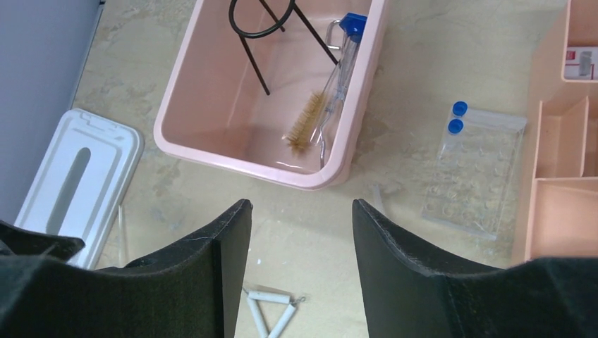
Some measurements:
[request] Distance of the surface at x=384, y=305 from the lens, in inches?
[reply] Roughly 3.5in.
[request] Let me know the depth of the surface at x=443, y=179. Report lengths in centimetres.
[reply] About 36.2cm.
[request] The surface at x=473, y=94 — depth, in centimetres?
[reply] Close to 37.0cm.
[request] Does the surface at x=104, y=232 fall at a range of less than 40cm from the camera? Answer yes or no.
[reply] no
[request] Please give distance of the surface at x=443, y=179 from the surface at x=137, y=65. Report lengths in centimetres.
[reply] They're about 56.1cm apart.
